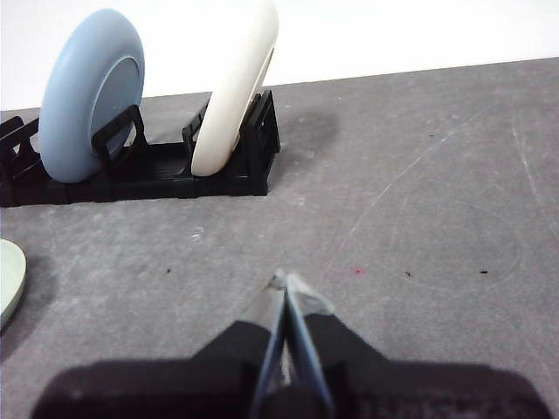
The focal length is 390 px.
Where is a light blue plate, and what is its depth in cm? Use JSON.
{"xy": [96, 80], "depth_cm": 38.0}
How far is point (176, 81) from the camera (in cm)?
77.3
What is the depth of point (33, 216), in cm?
44.3
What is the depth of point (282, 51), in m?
0.720
